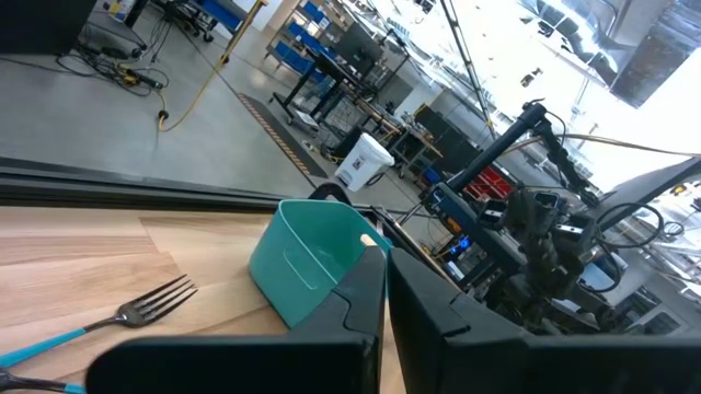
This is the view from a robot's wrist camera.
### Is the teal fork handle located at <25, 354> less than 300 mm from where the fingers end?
yes

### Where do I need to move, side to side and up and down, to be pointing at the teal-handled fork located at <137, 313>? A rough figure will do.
164 mm left and 105 mm down, roughly.

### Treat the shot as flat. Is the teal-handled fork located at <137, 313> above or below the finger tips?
The teal-handled fork located at <137, 313> appears below the finger tips in the shot.

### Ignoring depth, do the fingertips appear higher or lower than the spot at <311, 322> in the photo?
The fingertips are higher in the photo.

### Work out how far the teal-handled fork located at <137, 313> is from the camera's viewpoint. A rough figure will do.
That's 249 mm.

